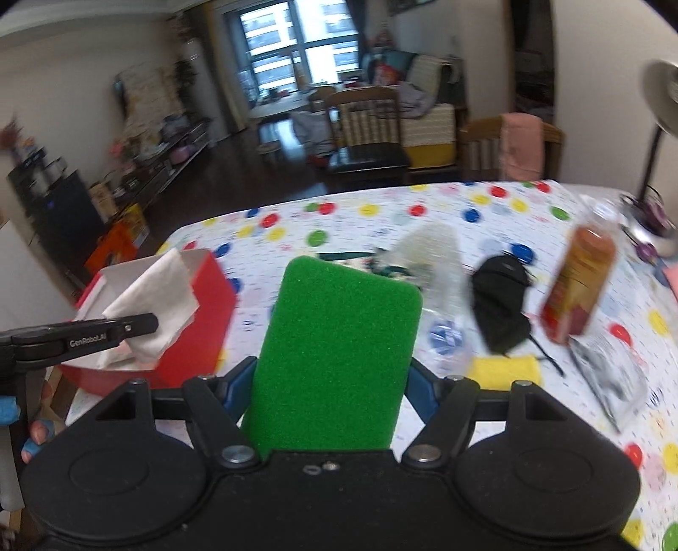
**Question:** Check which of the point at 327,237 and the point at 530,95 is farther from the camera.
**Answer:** The point at 530,95.

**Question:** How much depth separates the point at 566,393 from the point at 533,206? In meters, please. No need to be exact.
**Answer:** 0.25 meters.

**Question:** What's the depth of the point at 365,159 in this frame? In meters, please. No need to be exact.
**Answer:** 1.56 meters.

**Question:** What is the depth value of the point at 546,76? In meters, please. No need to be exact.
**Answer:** 2.26 meters.

